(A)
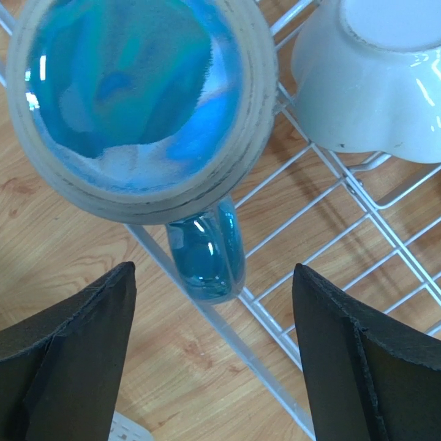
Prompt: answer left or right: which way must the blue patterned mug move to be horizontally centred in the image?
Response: Right.

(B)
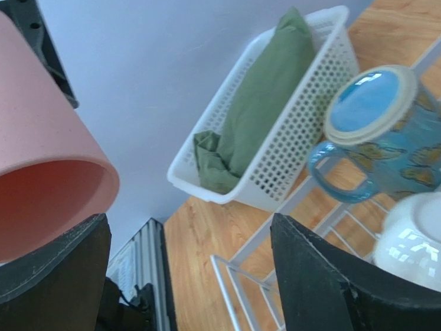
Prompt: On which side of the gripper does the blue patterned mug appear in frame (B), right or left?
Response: Right.

